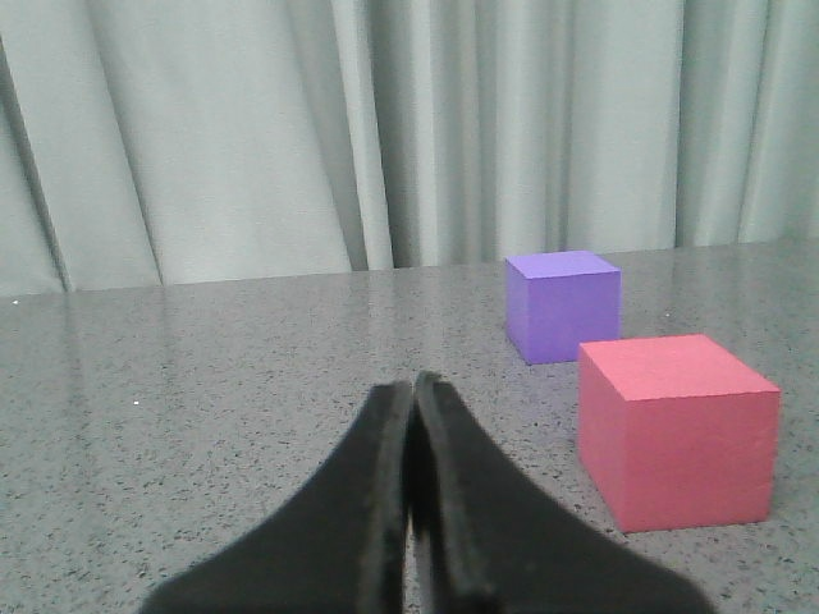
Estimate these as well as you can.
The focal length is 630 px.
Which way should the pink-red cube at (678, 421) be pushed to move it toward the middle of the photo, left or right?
left
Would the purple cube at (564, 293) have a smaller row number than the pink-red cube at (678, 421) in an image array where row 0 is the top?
yes
